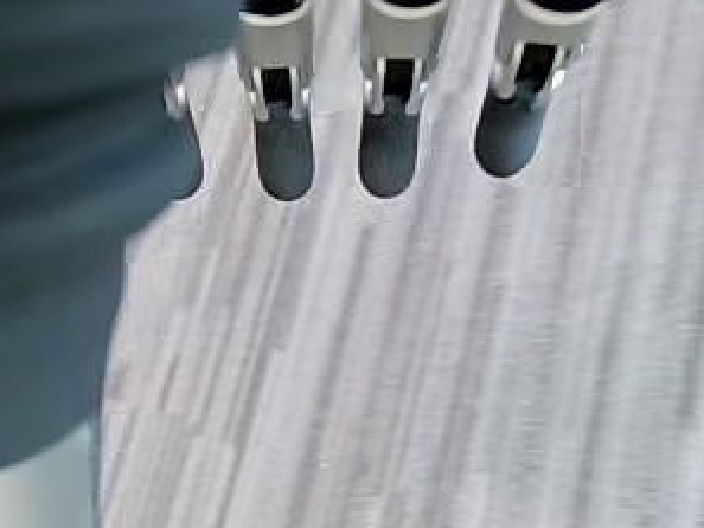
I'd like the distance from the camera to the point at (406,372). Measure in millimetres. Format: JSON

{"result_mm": 836}

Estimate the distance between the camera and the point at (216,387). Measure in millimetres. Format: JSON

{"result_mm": 988}

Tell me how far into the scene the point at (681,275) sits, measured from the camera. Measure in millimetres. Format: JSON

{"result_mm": 722}

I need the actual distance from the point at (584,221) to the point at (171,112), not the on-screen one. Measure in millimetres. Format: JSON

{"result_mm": 778}

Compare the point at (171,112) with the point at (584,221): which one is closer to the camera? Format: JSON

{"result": "point at (171,112)"}

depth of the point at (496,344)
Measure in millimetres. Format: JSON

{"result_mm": 790}

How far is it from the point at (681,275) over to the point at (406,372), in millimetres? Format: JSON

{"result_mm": 279}

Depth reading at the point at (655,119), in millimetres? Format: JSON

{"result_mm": 799}

